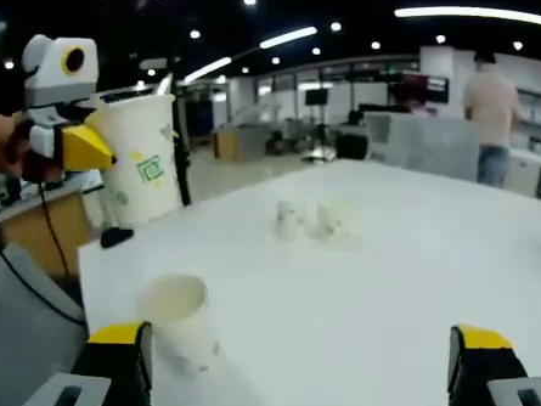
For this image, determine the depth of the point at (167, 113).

160 mm or so.

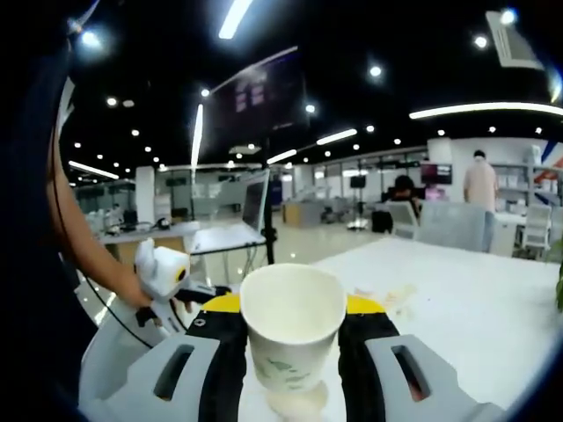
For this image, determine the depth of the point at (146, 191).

5391 mm or so.

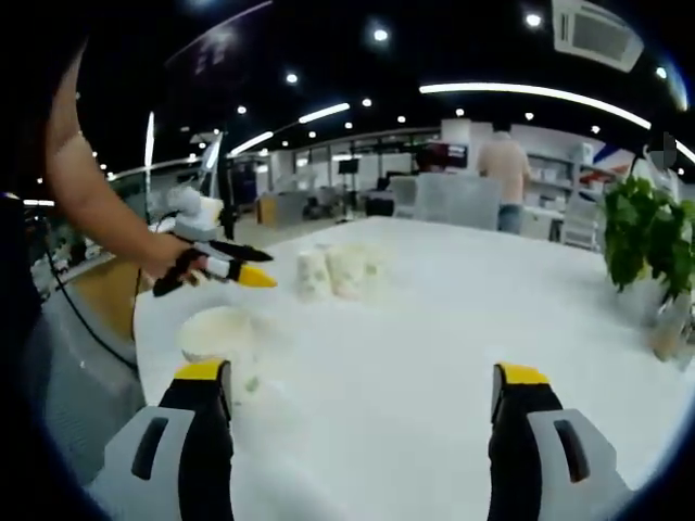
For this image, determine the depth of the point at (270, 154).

5329 mm or so.

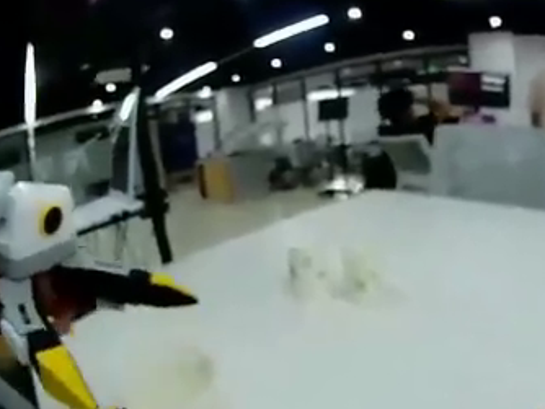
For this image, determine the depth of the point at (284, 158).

6134 mm or so.

